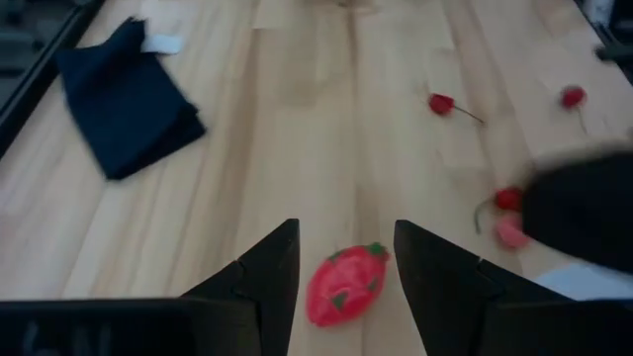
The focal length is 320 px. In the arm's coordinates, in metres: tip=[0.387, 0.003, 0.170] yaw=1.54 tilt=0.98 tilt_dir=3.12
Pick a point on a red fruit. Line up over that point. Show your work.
Red fruit: at (346, 285)
Going straight down, the gripper lands at: (335, 335)
Offset right in the image ≈ 0.007 m
Offset up in the image ≈ 0.024 m
Image right, in the arm's axes = (cos(yaw), sin(yaw)) = (cos(1.54), sin(1.54)) = (0.031, 1.000)
Image up, in the arm's axes = (-sin(yaw), cos(yaw)) = (-1.000, 0.031)
Move = offset right × image right + offset up × image up = 0.007 × (0.031, 1.000) + 0.024 × (-1.000, 0.031) = (-0.024, 0.008) m
Target = tip + move = (0.387, 0.003) + (-0.024, 0.008) = (0.363, 0.011) m
Distance to move = √((-0.024)² + 0.008²) = 0.025 m
Already lined up (within 0.02 m)? 0.025 ≥ 0.02, so no
